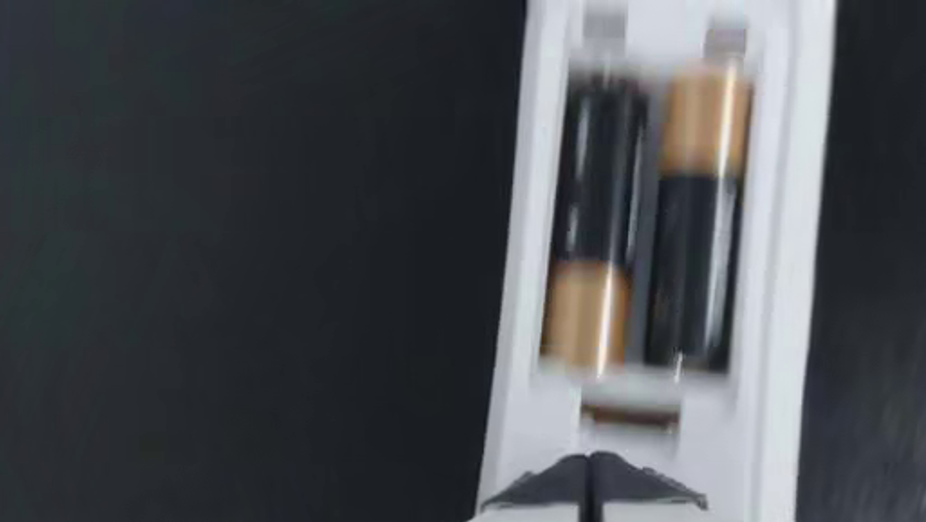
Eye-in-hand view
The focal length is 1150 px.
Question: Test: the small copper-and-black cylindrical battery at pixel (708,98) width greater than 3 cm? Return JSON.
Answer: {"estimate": false}

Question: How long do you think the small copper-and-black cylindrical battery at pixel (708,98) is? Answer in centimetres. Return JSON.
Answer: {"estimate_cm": 5.0}

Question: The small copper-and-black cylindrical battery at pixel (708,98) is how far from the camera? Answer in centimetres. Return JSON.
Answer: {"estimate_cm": 18.7}

